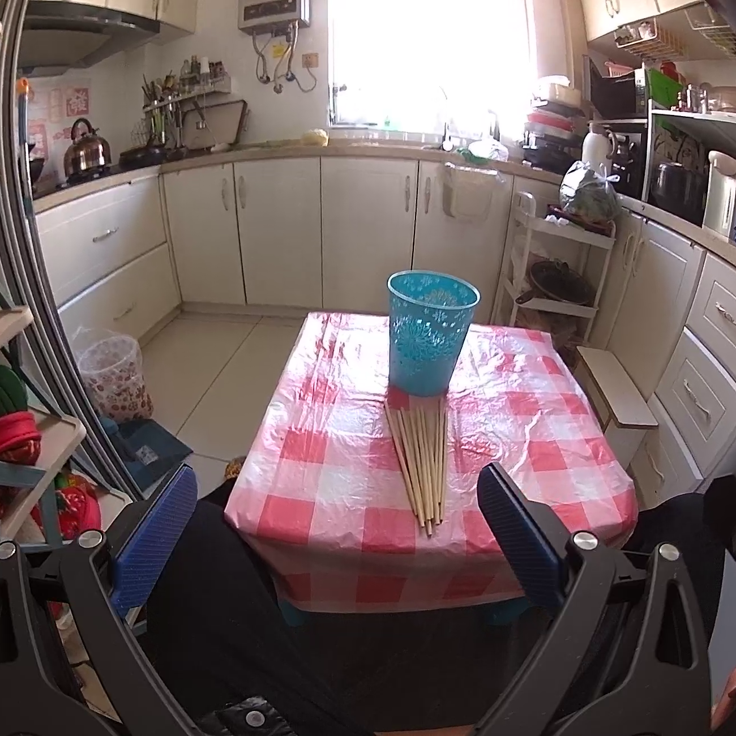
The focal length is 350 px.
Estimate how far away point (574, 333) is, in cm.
115.7
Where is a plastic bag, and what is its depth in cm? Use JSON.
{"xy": [587, 195], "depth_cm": 78.7}
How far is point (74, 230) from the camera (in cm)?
88.3
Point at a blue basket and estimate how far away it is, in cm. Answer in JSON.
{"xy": [433, 354], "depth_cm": 47.4}
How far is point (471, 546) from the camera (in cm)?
31.6
